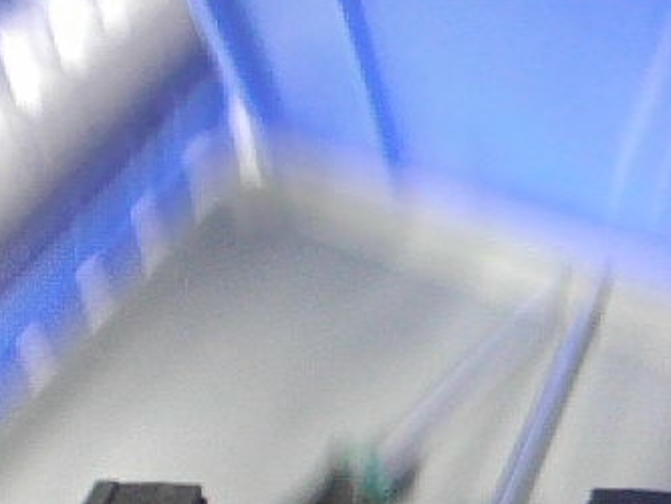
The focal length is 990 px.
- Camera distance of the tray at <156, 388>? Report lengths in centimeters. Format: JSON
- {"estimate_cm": 41.0}
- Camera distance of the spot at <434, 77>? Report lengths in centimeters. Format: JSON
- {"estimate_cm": 34.2}
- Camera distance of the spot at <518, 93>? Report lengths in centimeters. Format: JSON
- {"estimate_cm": 32.2}
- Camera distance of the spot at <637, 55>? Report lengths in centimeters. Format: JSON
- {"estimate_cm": 27.8}
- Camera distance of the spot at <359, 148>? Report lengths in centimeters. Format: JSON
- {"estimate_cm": 40.2}
